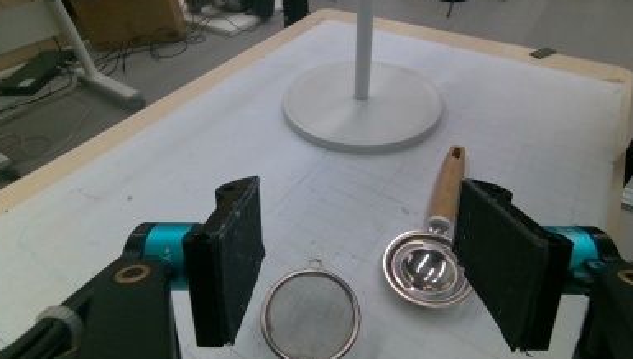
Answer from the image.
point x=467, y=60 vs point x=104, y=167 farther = Point x=467, y=60.
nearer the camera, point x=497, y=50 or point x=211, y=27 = Point x=497, y=50.
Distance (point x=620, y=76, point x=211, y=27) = 2123 millimetres.
